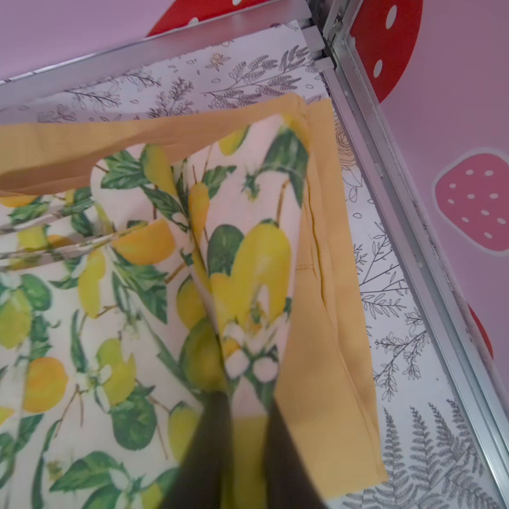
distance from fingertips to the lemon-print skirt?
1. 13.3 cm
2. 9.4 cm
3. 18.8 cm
2.

